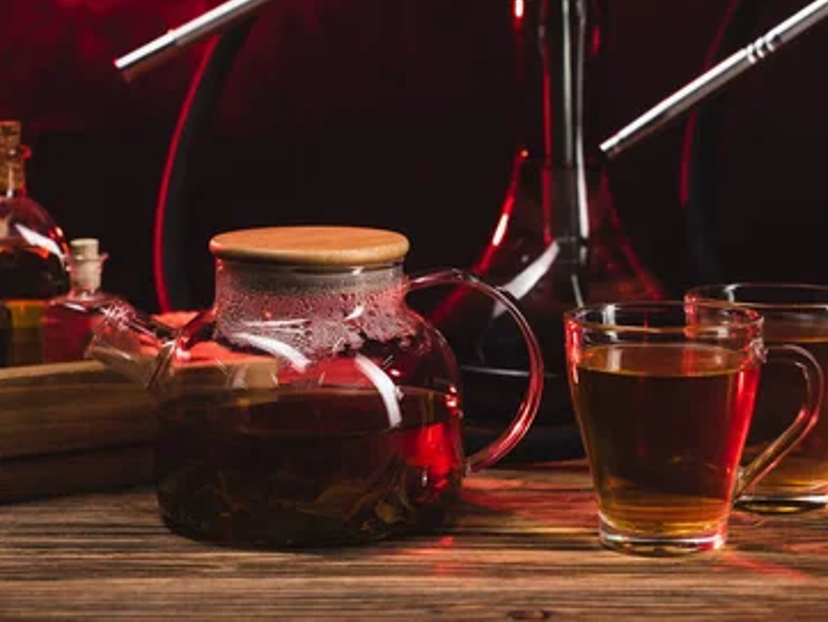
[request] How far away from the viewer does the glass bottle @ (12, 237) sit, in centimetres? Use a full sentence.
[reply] The depth of the glass bottle @ (12, 237) is 140.2 cm.
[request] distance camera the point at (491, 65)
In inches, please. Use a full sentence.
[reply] The camera is separated from the point at (491, 65) by 61.9 in.
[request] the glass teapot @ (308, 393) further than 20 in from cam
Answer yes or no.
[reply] Yes
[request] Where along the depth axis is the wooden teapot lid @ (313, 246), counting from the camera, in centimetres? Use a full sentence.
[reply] Along the camera's viewing axis, the wooden teapot lid @ (313, 246) is 114.8 cm out.
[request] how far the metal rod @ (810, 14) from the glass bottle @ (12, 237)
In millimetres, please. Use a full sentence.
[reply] The metal rod @ (810, 14) and the glass bottle @ (12, 237) sit about 441 mm from each other.
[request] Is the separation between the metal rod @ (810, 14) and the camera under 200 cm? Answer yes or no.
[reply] Yes
